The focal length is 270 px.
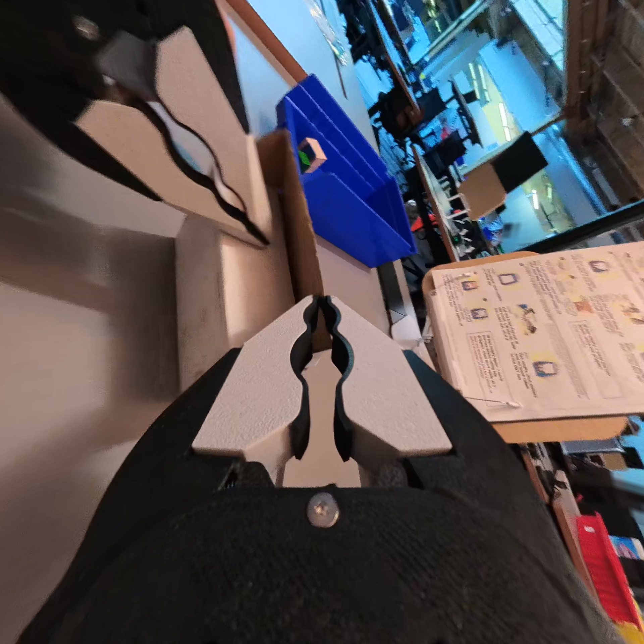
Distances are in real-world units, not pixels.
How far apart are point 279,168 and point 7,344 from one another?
0.655 ft

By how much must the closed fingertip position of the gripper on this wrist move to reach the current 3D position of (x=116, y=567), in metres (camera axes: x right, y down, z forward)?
(-0.033, 0.053, -0.110)

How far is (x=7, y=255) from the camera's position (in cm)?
16.9

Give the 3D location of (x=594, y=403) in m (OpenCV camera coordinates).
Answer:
(0.407, 0.122, 0.404)

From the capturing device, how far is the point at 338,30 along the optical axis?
3.583 ft

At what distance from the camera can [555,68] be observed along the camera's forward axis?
4.98 metres

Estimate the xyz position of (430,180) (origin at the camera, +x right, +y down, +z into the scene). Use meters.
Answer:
(0.856, -1.118, 2.131)

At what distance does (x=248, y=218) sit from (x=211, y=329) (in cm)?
7.1

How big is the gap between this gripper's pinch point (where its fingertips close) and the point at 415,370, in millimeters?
79

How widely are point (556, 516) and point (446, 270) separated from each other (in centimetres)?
147.3

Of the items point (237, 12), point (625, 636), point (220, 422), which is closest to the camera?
point (220, 422)

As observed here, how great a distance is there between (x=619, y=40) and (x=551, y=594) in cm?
779.2

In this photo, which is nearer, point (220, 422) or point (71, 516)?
point (220, 422)

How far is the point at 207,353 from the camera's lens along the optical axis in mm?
168

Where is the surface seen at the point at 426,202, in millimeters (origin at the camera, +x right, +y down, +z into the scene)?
(823, -936, 2121)

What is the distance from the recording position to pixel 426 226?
2019mm

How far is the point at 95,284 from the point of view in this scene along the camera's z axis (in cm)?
19.9

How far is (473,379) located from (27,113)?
0.54 metres

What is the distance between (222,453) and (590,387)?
563 mm

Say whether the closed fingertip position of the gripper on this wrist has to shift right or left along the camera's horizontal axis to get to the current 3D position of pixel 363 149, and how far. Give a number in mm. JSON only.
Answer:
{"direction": "right", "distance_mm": 82}

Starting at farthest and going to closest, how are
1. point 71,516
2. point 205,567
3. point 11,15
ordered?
point 71,516
point 11,15
point 205,567

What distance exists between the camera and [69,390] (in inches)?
6.70

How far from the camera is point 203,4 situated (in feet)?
0.34

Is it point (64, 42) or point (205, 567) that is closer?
point (205, 567)

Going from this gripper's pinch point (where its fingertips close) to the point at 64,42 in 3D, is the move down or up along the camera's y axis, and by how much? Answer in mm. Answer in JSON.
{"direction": "up", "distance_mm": 87}

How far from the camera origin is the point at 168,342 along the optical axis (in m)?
0.23

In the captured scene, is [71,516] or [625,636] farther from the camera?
[625,636]
